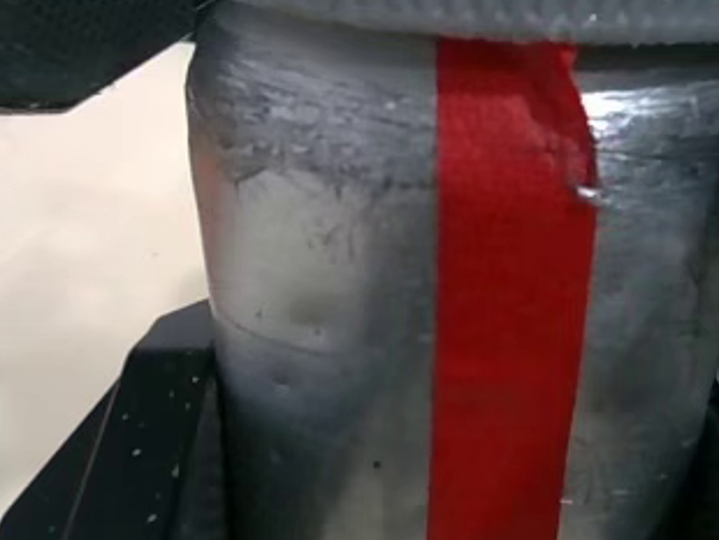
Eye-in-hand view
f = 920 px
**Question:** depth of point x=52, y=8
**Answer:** 0.067 meters.

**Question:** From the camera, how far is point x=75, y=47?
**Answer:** 0.069 meters.

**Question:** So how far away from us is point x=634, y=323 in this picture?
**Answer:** 0.062 meters.

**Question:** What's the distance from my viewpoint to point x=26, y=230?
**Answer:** 0.402 meters.

